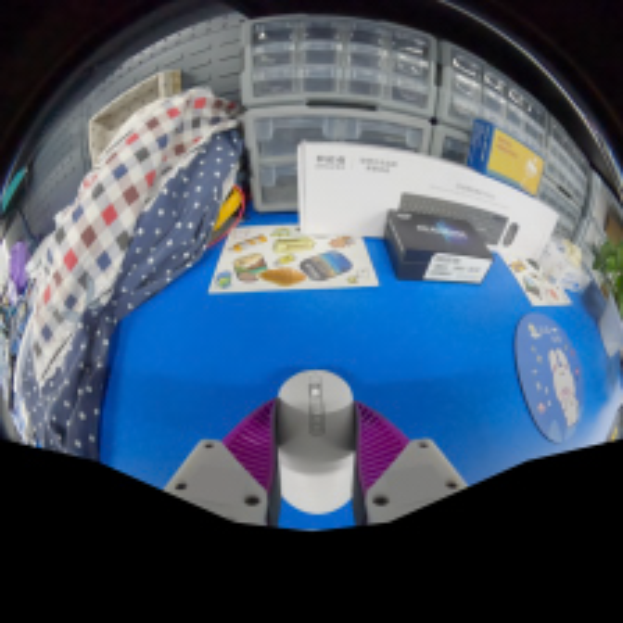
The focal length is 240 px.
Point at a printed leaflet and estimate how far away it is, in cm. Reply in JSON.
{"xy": [293, 262], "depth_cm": 31.3}
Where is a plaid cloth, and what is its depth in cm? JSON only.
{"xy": [126, 223], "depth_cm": 20.9}
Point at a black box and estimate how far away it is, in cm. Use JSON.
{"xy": [440, 237], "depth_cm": 27.4}
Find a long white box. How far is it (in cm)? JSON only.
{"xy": [390, 182], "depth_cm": 28.0}
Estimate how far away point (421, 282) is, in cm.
29.4
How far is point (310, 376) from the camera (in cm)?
15.3
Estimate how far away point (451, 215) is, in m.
0.307
